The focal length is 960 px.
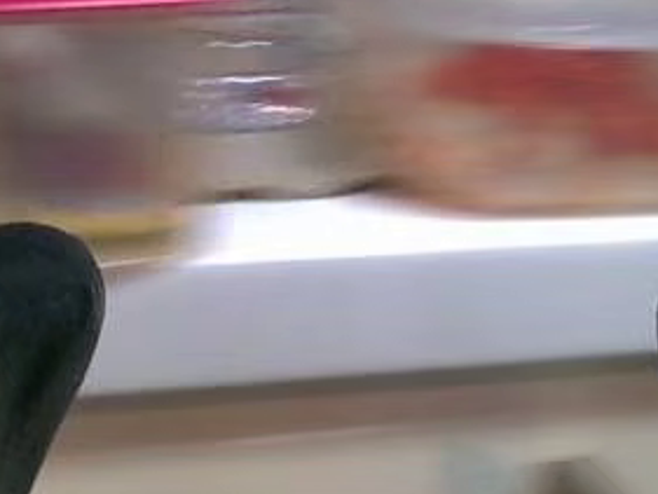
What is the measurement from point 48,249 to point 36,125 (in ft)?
0.419

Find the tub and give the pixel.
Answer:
[595, 85]

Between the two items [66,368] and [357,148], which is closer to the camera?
[66,368]

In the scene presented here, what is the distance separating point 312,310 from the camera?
0.771 feet

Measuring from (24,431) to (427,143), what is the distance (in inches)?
7.32

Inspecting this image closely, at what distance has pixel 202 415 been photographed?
25.0cm

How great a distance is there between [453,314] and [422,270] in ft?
0.049

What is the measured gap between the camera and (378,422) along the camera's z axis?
0.264 metres

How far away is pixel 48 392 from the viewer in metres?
0.086

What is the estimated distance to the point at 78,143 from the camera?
215 mm

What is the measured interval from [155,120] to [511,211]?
101mm

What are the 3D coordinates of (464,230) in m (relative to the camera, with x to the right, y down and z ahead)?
(0.035, -0.004, 0.251)

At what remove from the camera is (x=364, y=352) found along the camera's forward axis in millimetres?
242

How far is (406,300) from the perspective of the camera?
0.787 ft

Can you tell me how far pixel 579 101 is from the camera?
240 millimetres

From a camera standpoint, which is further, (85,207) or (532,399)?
(532,399)

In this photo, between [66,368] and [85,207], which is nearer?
[66,368]

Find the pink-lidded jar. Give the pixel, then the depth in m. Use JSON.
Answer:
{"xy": [69, 69], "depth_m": 0.206}

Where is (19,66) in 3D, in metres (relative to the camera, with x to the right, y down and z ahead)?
(-0.067, -0.039, 0.203)
